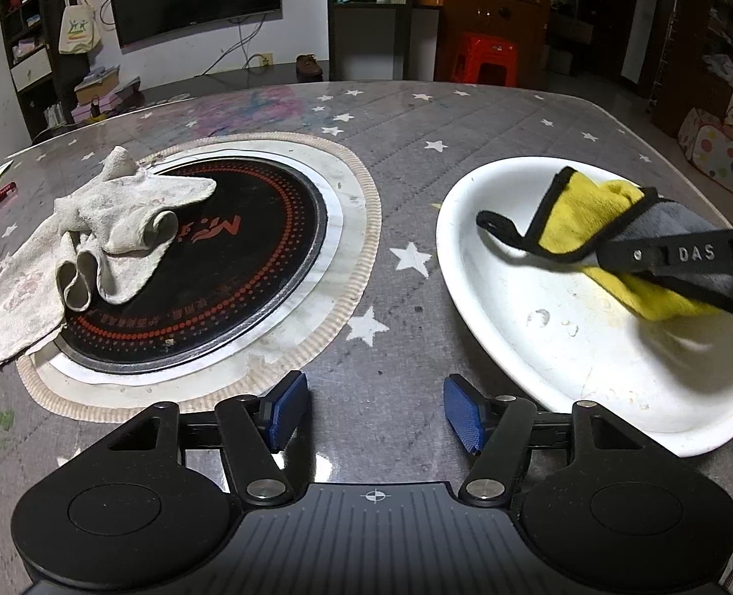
Input: Which object, the star-patterned tabletop at <403, 174> or the white bowl at <567, 343>, has more distance to the camera?
Output: the star-patterned tabletop
Input: Depth check: which is nearer the camera, the spot at <141, 364> or the spot at <284, 76>?
Output: the spot at <141, 364>
Input: From the camera's point of view, is the spot at <313, 212> or the spot at <670, 320> farther away?
Output: the spot at <313, 212>
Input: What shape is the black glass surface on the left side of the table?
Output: Round.
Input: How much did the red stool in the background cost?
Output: Can't tell from the photo.
Input: Which one's nearer, the spot at <169, 334> or the round black cooktop at <218, 263>?
Output: the spot at <169, 334>
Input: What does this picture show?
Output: A black gripper faces a grey table with white stars, which holds a round black cooktop with a pale rag on it and a white basin with a yellow and grey cloth inside.
